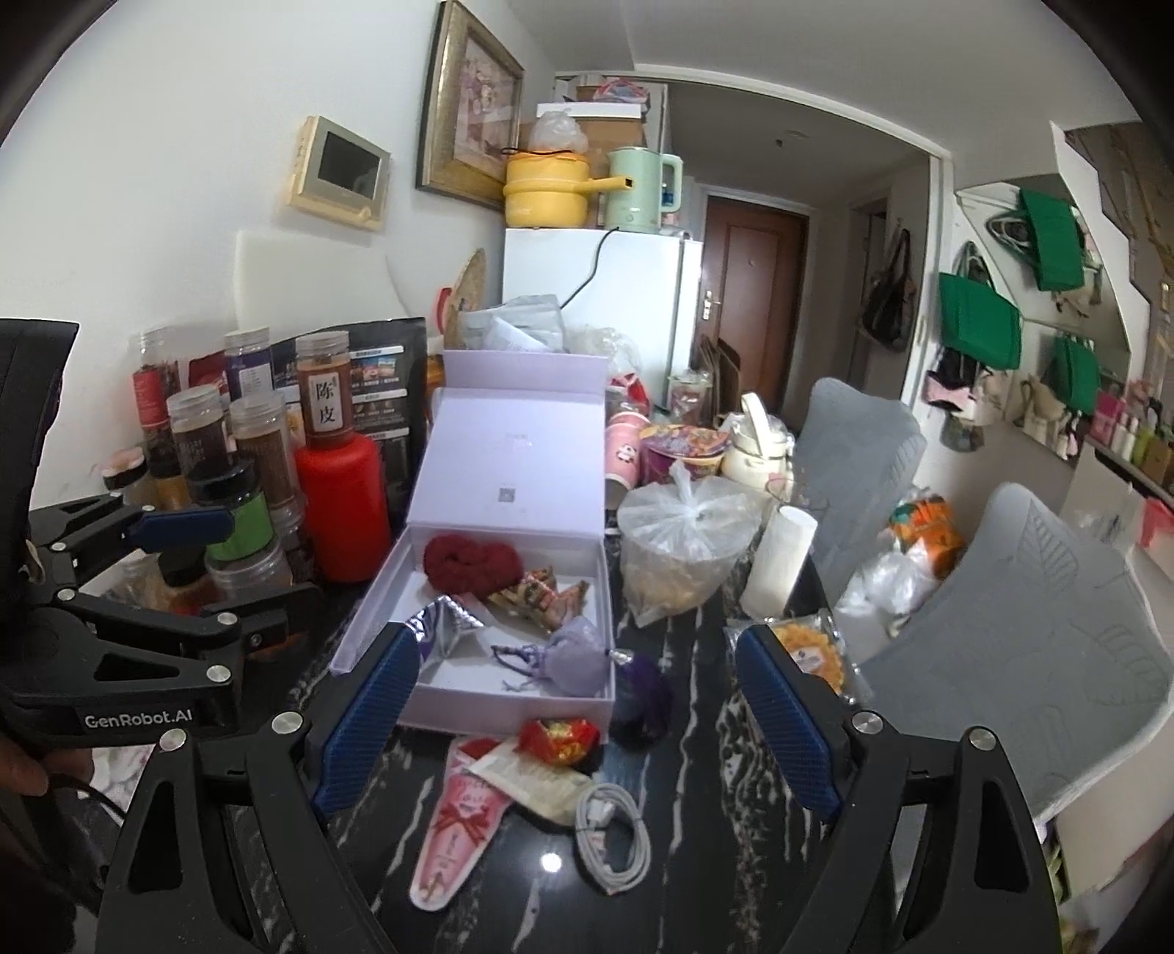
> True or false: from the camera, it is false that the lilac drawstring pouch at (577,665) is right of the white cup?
True.
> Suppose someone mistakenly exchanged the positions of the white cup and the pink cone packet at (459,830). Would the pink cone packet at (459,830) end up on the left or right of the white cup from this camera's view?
Right.
